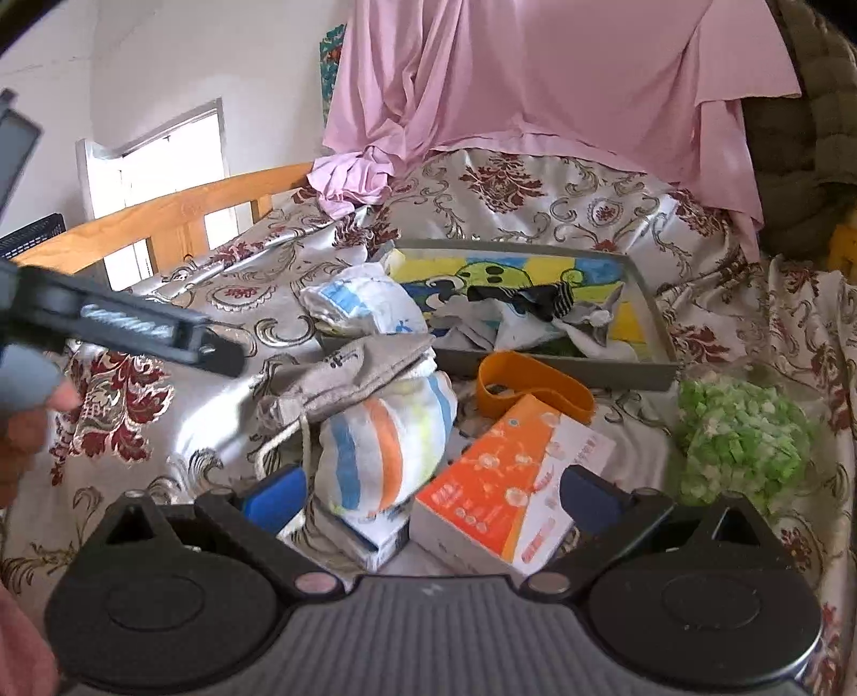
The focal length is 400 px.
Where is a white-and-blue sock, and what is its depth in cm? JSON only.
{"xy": [365, 305], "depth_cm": 38.2}
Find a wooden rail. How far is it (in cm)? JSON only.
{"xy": [177, 214], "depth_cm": 48.7}
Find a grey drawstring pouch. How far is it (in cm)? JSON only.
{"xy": [354, 375], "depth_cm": 28.5}
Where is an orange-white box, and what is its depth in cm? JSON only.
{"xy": [515, 482], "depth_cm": 21.7}
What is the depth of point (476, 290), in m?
0.389
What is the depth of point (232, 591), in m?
0.049
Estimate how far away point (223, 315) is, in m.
0.344
